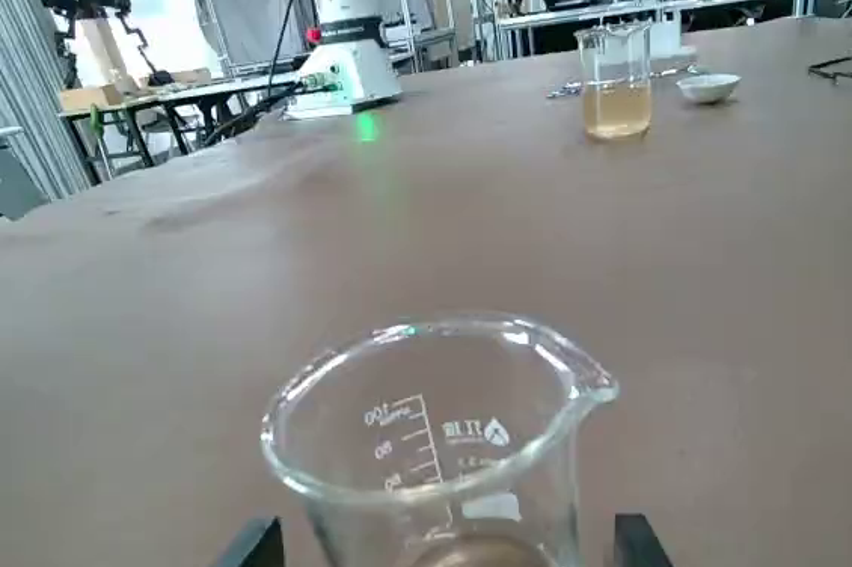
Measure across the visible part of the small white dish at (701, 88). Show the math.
Real size ~ 6.1 cm
Edges: (679, 88), (735, 88)
Size in the image = 735 - 679 = 56 px
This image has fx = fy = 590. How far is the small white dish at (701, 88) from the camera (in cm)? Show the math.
Distance = focal length * real size / size in the image = 590 * 6.1 / 56 = 64.3 cm
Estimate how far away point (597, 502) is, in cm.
17.3
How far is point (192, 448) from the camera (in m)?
0.22
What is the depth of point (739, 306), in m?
0.26
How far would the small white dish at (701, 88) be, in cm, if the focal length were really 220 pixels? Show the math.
Distance = focal length * real size / size in the image = 220 * 6.1 / 56 = 24.0 cm
